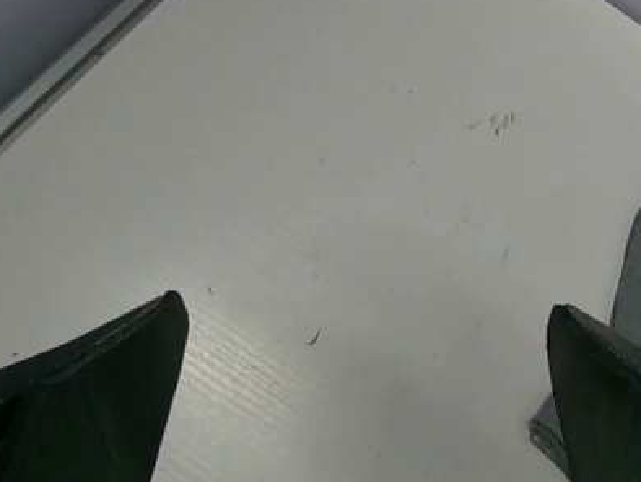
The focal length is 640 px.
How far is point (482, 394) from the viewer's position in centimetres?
39.7

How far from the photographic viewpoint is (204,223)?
0.41 metres

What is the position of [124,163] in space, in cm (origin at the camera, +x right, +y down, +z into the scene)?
(-12.3, -4.9, 41.8)

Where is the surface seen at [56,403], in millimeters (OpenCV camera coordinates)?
(-38, 24, 98)

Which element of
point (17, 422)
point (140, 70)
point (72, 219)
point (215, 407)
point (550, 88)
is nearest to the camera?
point (17, 422)

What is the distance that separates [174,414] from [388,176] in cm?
20.3

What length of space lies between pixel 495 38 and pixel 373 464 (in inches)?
13.18

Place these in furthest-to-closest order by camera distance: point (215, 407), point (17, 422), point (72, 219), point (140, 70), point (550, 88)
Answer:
point (550, 88) > point (140, 70) > point (72, 219) > point (215, 407) > point (17, 422)

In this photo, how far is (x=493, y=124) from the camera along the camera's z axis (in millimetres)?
468

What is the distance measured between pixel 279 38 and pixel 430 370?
0.843ft

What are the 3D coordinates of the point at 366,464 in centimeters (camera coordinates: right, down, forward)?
(2.7, 13.1, 37.4)

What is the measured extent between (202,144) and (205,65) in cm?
6.1

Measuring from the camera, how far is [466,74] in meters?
0.48

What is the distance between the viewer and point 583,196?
1.503 feet

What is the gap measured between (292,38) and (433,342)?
0.785 feet

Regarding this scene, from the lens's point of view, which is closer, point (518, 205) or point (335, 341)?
point (335, 341)

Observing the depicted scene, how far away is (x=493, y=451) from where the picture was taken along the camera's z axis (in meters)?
0.39

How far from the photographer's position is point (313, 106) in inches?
17.73

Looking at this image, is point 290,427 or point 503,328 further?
point 503,328

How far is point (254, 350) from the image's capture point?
0.39m

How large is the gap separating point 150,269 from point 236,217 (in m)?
0.06

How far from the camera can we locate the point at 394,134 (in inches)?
17.81

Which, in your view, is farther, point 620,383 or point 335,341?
point 335,341
